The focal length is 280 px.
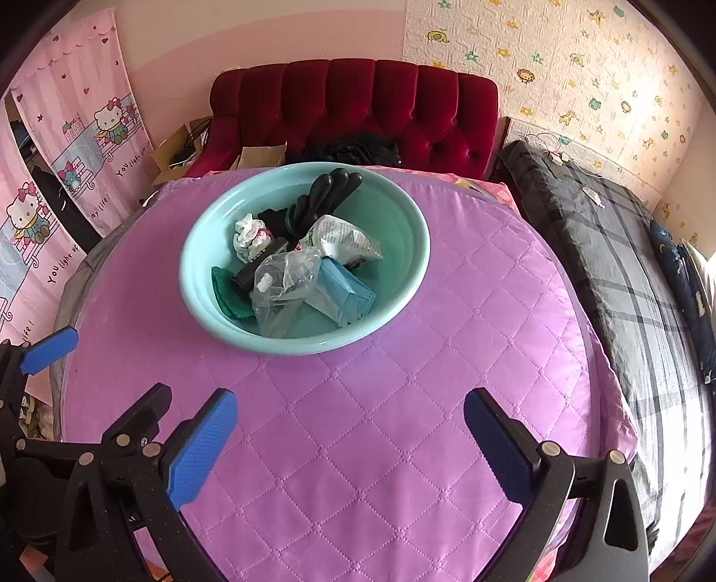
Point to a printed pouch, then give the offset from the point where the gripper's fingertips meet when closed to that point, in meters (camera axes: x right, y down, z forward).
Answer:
(342, 239), offset (-0.014, -0.116, 0.171)

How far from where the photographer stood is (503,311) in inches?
12.58

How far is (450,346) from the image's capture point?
0.303m

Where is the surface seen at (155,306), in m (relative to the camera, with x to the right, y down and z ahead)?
(-0.291, -0.005, 0.330)

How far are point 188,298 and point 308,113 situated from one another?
103.7cm

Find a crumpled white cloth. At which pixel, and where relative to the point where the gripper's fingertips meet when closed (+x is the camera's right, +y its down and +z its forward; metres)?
[249,235], offset (-0.135, -0.133, 0.198)

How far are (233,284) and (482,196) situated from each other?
440 mm

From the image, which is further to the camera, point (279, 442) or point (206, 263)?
point (206, 263)

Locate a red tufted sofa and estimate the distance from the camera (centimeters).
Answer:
[358, 98], 85.4 centimeters

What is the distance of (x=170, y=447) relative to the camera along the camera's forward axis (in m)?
0.066

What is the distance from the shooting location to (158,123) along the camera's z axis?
3.242 ft

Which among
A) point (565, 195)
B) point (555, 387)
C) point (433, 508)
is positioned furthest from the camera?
point (565, 195)

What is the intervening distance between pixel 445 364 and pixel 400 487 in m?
0.142

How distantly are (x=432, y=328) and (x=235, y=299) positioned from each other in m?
0.230

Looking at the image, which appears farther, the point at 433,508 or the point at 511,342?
the point at 511,342

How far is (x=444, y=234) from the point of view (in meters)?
0.390

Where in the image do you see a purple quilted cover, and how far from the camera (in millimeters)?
(358, 447), 253 millimeters

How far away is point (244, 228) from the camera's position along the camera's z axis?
32.0cm

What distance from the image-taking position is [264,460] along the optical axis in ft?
0.810

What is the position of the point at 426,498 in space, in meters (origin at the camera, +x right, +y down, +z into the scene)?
(0.073, 0.187, 0.222)

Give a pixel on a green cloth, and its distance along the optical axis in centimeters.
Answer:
(225, 291), 28.9 centimeters

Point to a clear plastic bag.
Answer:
[286, 281]

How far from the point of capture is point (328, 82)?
0.810 m
